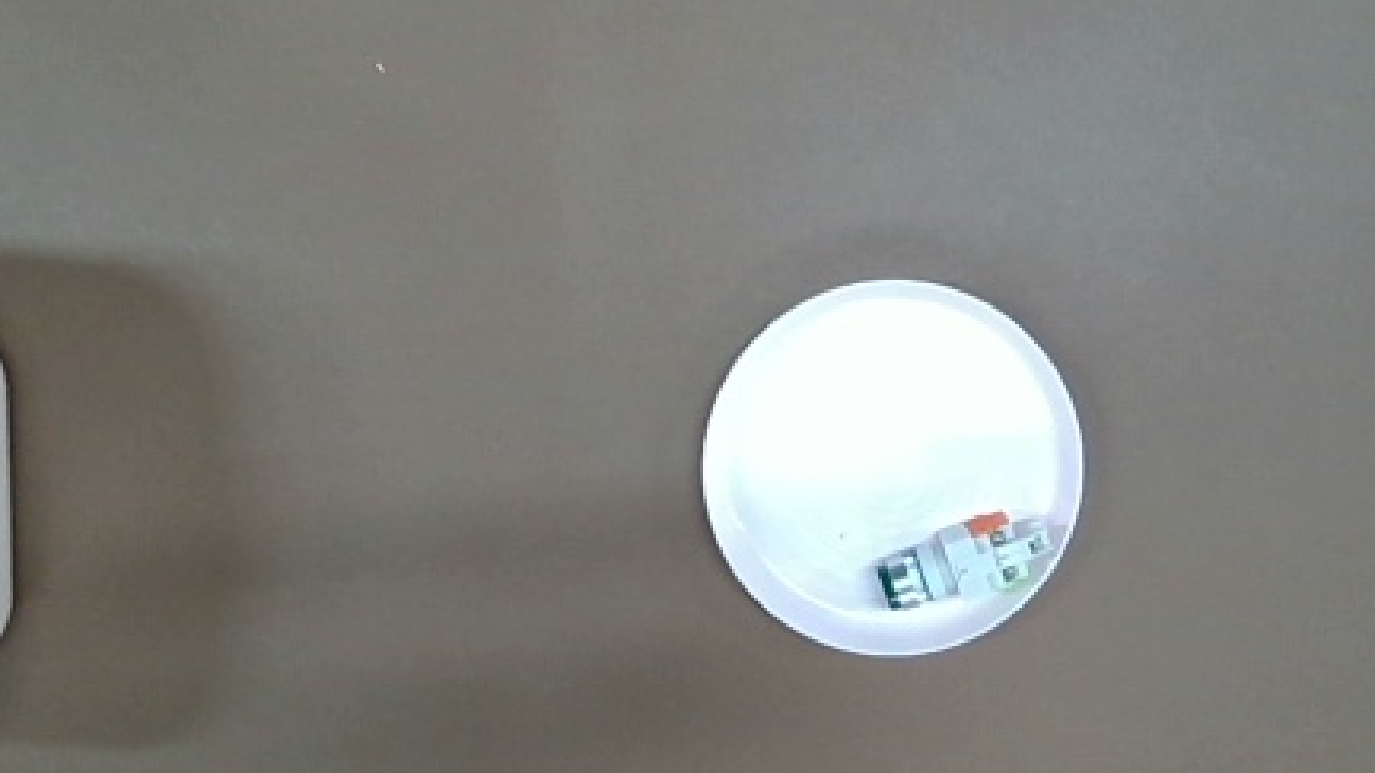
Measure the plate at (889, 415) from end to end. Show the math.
Actual size: about 18.5 cm
Edge pixels: (705, 467), (1080, 467)
Size in the image = 1080 - 705 = 375 px
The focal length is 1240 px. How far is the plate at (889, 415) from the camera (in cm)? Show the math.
Distance = focal length * actual size / size in the image = 1240 * 18.5 / 375 = 61.2 cm
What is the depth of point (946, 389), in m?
0.614
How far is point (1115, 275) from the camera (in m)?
0.607
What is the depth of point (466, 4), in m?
0.605
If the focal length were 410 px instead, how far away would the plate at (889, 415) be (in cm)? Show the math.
Distance = focal length * actual size / size in the image = 410 * 18.5 / 375 = 20.2 cm
